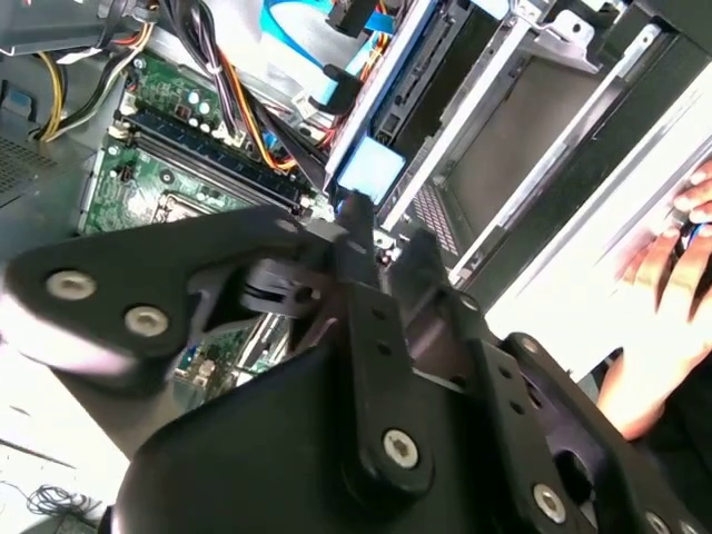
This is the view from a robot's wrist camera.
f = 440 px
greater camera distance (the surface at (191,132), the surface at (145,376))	the surface at (191,132)
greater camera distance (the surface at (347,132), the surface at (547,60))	the surface at (547,60)
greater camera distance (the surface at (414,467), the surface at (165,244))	the surface at (165,244)
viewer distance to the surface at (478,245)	0.211m
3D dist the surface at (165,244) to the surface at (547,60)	0.280m
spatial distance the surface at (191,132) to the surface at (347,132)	0.173m
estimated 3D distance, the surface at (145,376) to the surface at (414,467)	0.042m
